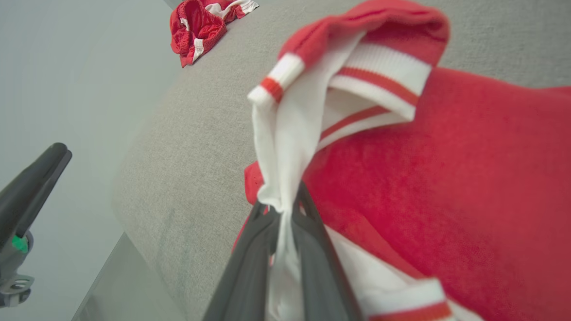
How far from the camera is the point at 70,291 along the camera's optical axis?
73.7cm

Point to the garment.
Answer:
(451, 185)

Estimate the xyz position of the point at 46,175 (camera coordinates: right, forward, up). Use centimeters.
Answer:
(-17.5, 16.3, -1.1)

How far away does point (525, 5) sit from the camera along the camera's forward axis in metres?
0.177

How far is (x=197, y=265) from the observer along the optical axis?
0.776 feet

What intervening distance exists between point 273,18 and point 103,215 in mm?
863

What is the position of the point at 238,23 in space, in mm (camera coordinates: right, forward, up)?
(-94, 476, 274)

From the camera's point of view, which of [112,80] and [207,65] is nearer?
[207,65]

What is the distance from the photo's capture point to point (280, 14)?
0.384 m

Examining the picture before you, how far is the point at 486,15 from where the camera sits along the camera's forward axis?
0.189 metres

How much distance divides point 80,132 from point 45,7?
353 mm

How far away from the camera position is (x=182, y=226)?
0.271 meters

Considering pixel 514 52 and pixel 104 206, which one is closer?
pixel 514 52

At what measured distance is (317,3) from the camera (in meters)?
0.342

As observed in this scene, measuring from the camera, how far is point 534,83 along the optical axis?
0.147 m

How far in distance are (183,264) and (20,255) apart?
133 millimetres

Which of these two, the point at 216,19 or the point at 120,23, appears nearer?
the point at 216,19

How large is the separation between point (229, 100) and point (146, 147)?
205 mm
